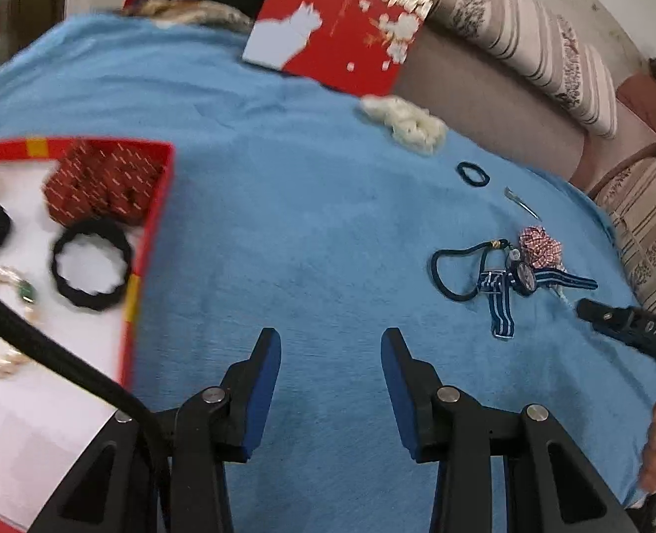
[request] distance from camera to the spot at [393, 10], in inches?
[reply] 12.9 inches
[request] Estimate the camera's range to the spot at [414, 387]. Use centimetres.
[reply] 8.0 centimetres
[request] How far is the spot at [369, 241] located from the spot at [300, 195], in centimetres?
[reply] 6.6 centimetres
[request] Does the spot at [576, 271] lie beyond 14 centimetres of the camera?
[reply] Yes
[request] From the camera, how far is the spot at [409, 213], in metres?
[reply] 0.274 metres
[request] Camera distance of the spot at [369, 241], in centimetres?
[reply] 23.7 centimetres
